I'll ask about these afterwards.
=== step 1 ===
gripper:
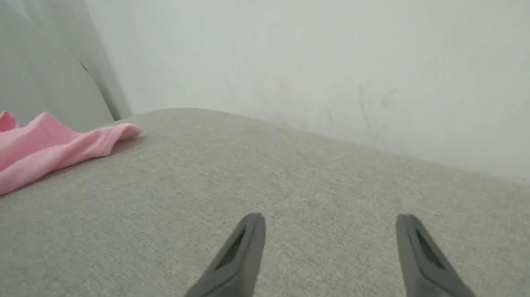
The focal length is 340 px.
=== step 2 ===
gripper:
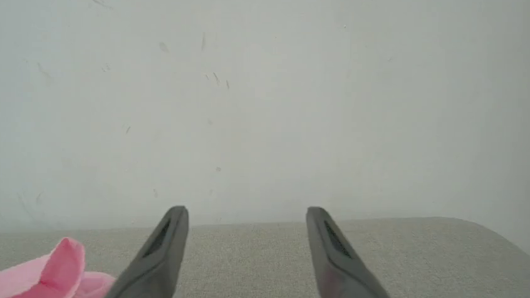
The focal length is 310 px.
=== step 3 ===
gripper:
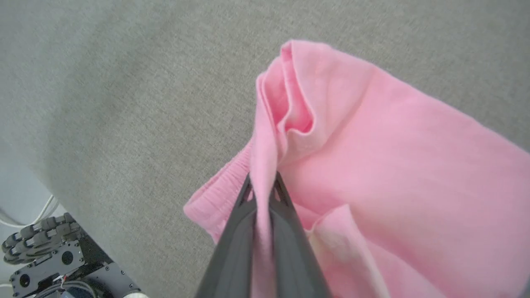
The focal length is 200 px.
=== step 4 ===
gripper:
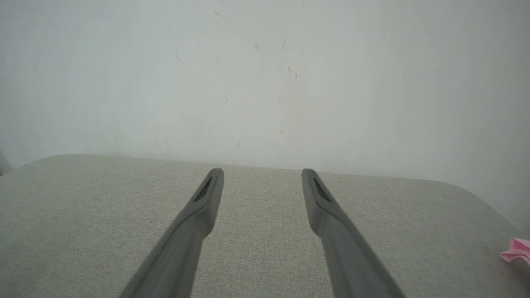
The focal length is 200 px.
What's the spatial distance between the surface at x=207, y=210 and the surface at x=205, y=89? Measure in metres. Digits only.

0.511

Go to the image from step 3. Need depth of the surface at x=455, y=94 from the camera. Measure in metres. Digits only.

0.139

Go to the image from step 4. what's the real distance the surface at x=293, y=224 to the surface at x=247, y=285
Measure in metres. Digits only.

0.109

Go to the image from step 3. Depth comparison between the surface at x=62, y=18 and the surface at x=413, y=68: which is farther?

surface at x=62, y=18

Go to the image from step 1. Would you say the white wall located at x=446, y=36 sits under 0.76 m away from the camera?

yes

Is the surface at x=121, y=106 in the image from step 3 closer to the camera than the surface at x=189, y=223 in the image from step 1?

yes

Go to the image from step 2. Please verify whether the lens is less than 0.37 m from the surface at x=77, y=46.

no

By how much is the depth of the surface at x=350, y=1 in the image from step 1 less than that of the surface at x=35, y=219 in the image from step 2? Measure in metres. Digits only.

0.187

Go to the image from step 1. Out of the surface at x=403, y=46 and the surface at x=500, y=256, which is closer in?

surface at x=500, y=256

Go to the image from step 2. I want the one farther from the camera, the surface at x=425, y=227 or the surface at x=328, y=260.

surface at x=425, y=227

